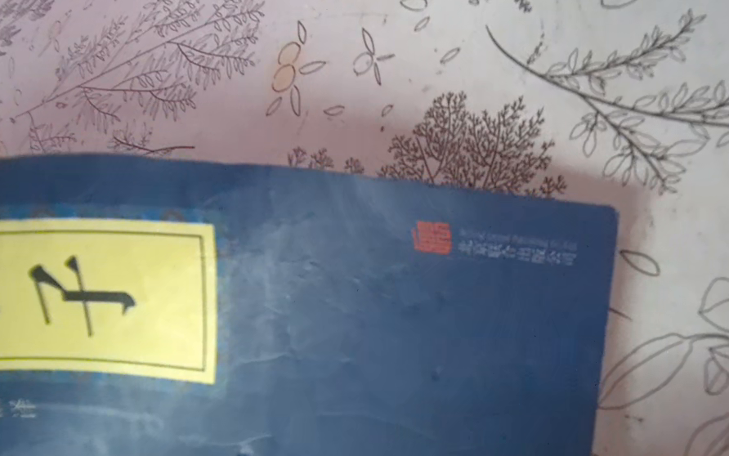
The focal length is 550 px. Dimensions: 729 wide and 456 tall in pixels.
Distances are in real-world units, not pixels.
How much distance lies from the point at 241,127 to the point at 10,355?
0.296ft

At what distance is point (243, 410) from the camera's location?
0.399 feet

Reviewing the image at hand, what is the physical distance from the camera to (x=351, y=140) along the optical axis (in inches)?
6.38

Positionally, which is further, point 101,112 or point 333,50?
point 101,112

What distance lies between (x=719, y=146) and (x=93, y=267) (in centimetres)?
12.9

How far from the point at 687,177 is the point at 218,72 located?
0.16m

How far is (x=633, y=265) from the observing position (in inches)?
3.94

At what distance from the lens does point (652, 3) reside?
4.65 inches

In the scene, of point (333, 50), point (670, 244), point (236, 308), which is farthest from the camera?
point (333, 50)

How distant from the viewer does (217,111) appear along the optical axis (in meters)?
0.21

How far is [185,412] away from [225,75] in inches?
4.73

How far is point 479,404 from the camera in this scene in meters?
0.10

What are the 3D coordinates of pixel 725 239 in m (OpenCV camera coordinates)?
(0.067, 0.001, 0.091)

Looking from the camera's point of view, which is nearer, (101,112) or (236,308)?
(236,308)

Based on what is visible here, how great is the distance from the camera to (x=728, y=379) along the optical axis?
0.270ft

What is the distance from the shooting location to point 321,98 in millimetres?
176

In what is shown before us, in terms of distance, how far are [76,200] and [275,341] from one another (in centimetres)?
5.0

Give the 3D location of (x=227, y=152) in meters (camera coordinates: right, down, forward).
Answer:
(-0.040, -0.021, 0.196)

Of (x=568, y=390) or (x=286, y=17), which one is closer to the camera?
(x=568, y=390)

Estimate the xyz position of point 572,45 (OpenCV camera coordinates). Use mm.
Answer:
(49, -39, 127)

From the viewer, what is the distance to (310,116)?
177 millimetres

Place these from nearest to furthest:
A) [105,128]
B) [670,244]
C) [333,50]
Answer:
[670,244], [333,50], [105,128]
